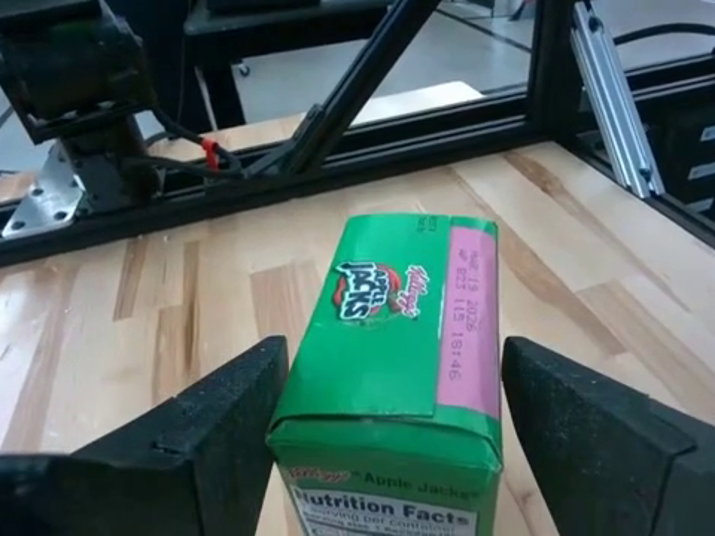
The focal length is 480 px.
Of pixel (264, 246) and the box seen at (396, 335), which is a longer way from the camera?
pixel (264, 246)

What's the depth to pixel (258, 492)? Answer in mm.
approx. 85 mm

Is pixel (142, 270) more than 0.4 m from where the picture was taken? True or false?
false

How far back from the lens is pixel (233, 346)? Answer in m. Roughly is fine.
approx. 0.27 m

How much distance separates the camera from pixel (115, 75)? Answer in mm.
approx. 303 mm

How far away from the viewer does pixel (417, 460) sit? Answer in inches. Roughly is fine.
approx. 3 in

